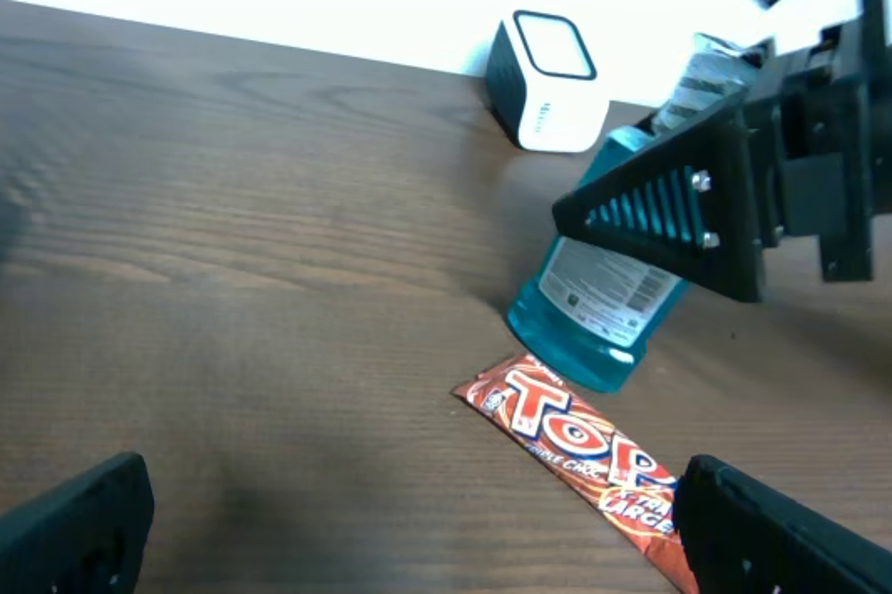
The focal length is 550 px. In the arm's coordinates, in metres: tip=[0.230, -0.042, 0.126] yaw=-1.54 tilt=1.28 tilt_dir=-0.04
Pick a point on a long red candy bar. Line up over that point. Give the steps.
Long red candy bar: pixel (516, 392)
Going straight down, the gripper lands: below the image
Error right in the image: about 0.086 m
Error up in the image: about 0.125 m
Image right, in the arm's axes = (cos(yaw), sin(yaw)) = (cos(-1.54), sin(-1.54)) = (0.031, -1.000)
Image up, in the arm's axes = (-sin(yaw), cos(yaw)) = (1.000, 0.031)
Move = error right * image right + error up * image up = 0.086 * (0.031, -1.000) + 0.125 * (1.000, 0.031) = (0.128, -0.082) m
Goal = tip + move = (0.230, -0.042) + (0.128, -0.082) = (0.358, -0.124) m
Distance to move = sqrt(0.128^2 + (-0.082)^2) = 0.152 m
Lined up already (within 0.02 m)? 0.152 >= 0.02, so no
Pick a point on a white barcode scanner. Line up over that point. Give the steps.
White barcode scanner: pixel (546, 92)
Going straight down, the gripper lands: below the image
Error right in the image: about 0.135 m
Error up in the image: about 0.411 m
Image right, in the arm's axes = (cos(yaw), sin(yaw)) = (cos(-1.54), sin(-1.54)) = (0.031, -1.000)
Image up, in the arm's axes = (-sin(yaw), cos(yaw)) = (1.000, 0.031)
Move = error right * image right + error up * image up = 0.135 * (0.031, -1.000) + 0.411 * (1.000, 0.031) = (0.415, -0.122) m
Goal = tip + move = (0.230, -0.042) + (0.415, -0.122) = (0.645, -0.164) m
Distance to move = sqrt(0.415^2 + (-0.122)^2) = 0.433 m
Lined up already (within 0.02 m)? 0.433 >= 0.02, so no
